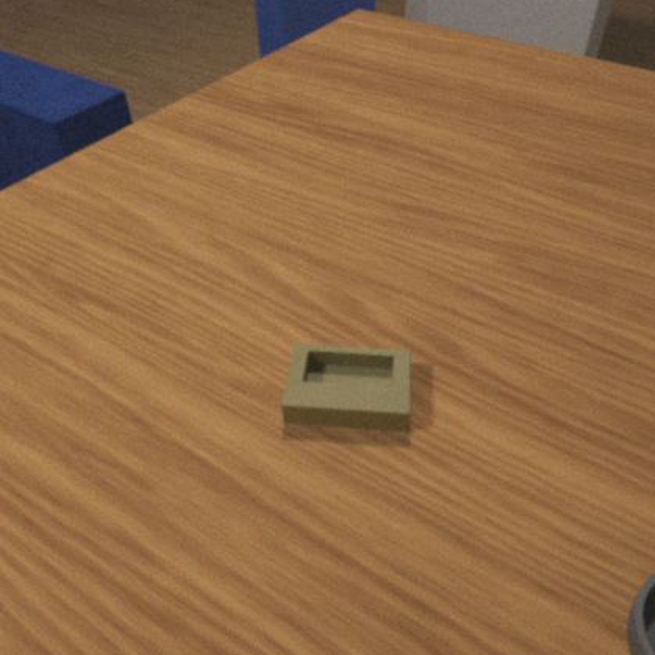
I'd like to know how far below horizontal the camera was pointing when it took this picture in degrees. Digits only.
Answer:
44
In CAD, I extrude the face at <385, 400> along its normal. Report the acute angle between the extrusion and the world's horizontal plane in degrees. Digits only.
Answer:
90
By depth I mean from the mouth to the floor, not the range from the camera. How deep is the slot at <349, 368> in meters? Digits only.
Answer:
0.01
